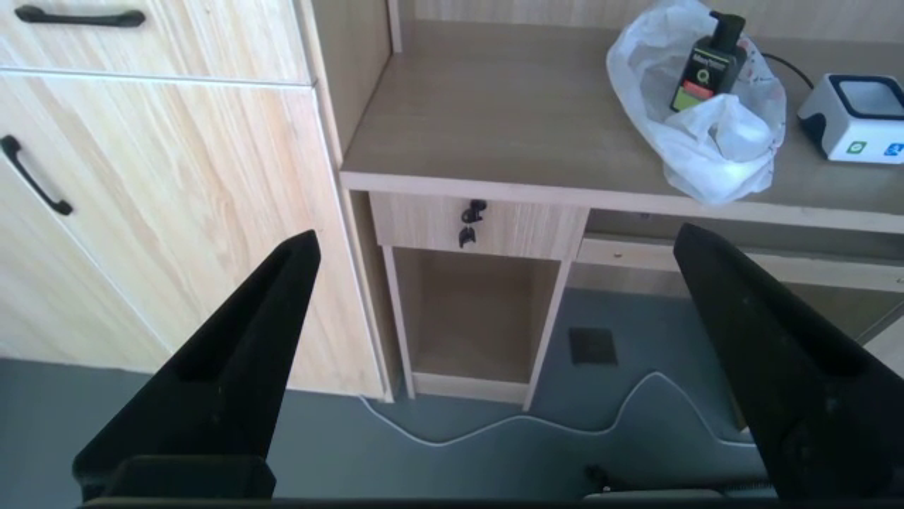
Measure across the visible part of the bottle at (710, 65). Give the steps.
Actual size ≈ 6.0 cm
Edges: (690, 55), (735, 77)
Apparent size = sqrt((735 - 690)^2 + (77 - 55)^2) = 50 px
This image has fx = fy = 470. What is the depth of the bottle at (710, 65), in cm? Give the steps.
Depth = focal length * actual size / apparent size = 470 * 6.0 / 50 = 56.4 cm
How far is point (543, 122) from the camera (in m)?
0.61
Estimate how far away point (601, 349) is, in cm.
107.5
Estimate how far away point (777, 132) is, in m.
0.53
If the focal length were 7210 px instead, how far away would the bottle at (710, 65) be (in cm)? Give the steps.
Depth = focal length * actual size / apparent size = 7210 * 6.0 / 50 = 865.2 cm
